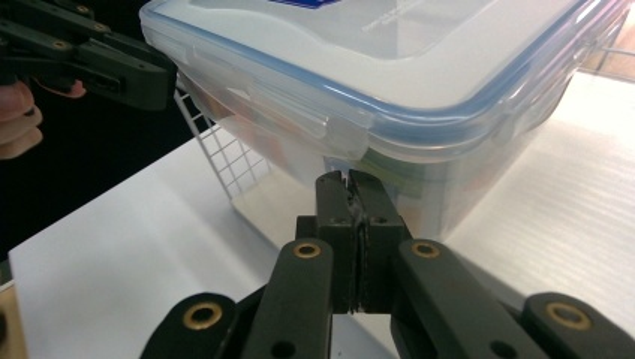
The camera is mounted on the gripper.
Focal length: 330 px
Input: How far into the scene is the spot at (144, 84), counting from the camera (m)? Reply in plain English.
Output: Roughly 0.166 metres from the viewpoint.
Input: How much is the distance from the spot at (20, 60) to the spot at (478, 299) (m)? Reply in plain English.
Output: Somewhere around 0.193 metres.
Input: How far is the spot at (143, 311) to the spot at (226, 207) (m)? Reply in plain English.
Output: It comes to 0.152 metres.
Input: Camera-to-spot at (42, 210) range (m)? Reply in plain English.
Output: Estimated at 1.044 metres.
Input: distance from camera to the spot at (143, 311) (m)? Reply in plain English.
Output: Roughly 0.351 metres from the viewpoint.
Input: Can you estimate how far the spot at (144, 84) is from the spot at (83, 196) (m)? Reply in plain English.
Output: Looks like 1.187 metres.
Input: What's the extra depth of the spot at (83, 196) beyond the spot at (20, 60) (m)? Reply in plain English.
Output: Close to 0.967 metres.
Input: Depth of the spot at (226, 207) from the viewer (m)? Reply in plain English.
Output: About 0.435 metres.
